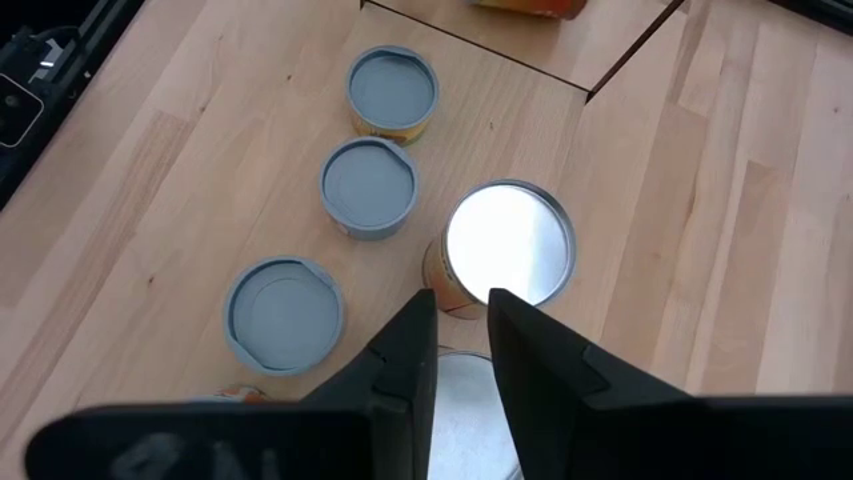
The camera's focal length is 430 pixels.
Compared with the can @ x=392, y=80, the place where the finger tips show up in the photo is lower.
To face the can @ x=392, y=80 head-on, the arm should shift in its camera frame up.
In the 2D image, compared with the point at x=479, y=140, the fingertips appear lower.
